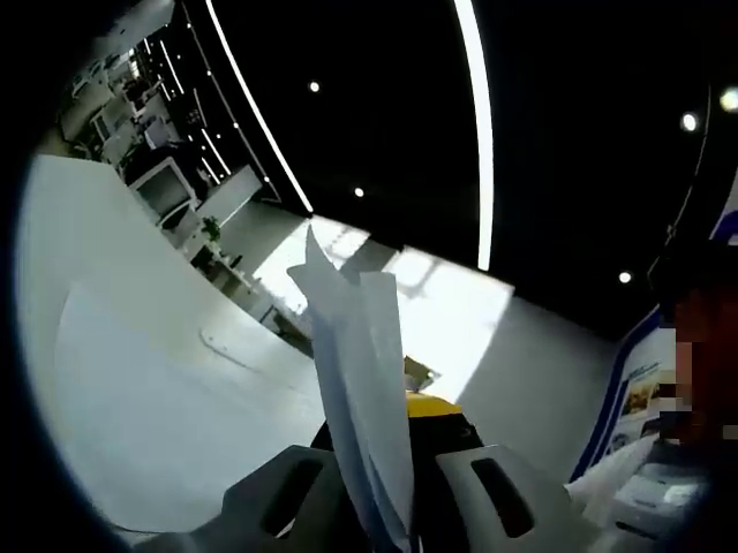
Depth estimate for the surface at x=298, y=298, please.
3577 mm
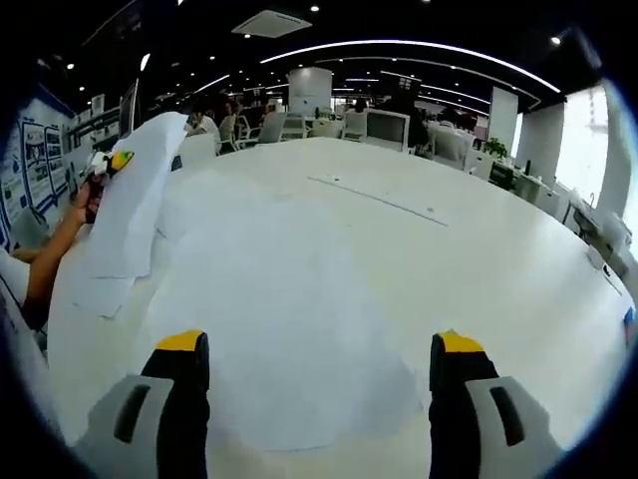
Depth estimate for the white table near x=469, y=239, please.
259 mm
